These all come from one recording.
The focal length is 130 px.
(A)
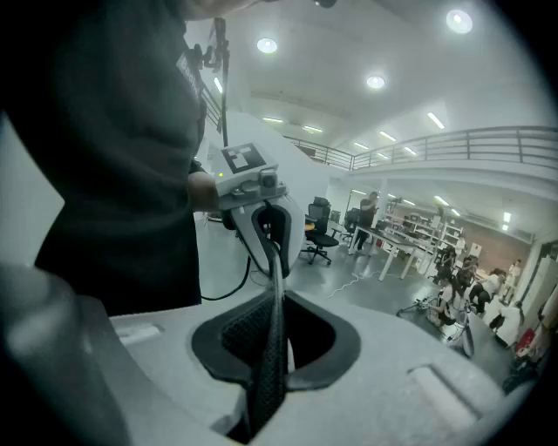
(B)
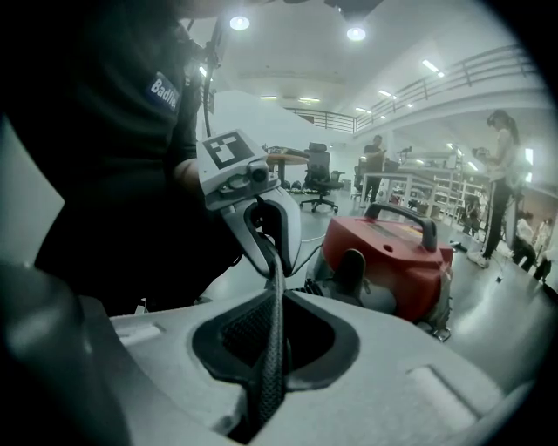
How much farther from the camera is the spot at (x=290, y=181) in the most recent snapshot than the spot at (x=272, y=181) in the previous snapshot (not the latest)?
3.54 m
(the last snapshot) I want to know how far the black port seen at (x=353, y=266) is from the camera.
0.12 m
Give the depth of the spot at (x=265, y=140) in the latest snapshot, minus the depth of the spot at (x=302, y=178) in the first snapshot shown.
-0.61 m
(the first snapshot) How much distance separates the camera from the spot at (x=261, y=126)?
3.22 m
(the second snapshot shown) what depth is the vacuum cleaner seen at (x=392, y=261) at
0.12 m
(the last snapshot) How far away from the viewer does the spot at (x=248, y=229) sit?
0.15 m
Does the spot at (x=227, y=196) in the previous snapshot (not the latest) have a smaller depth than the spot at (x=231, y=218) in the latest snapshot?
no
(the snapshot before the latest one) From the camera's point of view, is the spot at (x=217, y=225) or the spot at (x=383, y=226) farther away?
the spot at (x=217, y=225)
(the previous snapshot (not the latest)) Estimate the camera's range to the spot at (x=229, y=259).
1.79 m
